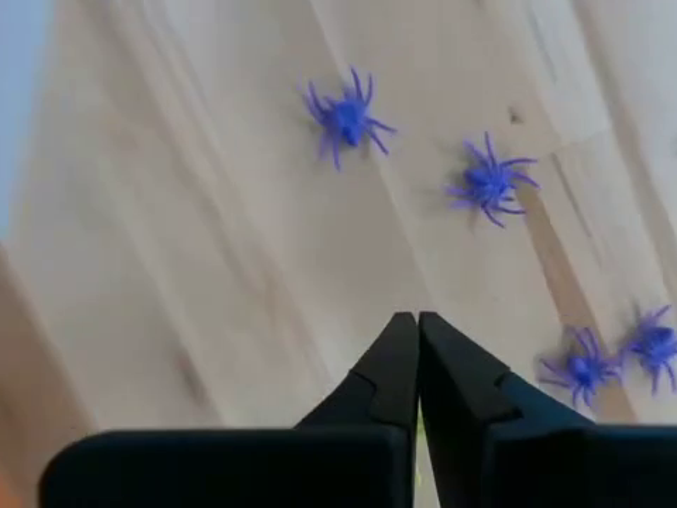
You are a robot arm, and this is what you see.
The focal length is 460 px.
> depth from camera for the spot at pixel column 133, row 249
A. 37 cm
B. 17 cm
B.
> What's the depth of the spot at pixel column 330, row 369 in this frame?
A. 31 cm
B. 17 cm
B.
> Need depth of the spot at pixel column 477, row 415 from the camera.
A. 3 cm
B. 6 cm
B.
> Distance of the spot at pixel column 299, row 112 from the lens?
A. 24 cm
B. 16 cm
B.
> How far back from the lens is the spot at pixel column 253, row 369?
A. 10 cm
B. 17 cm
C. 6 cm
B.
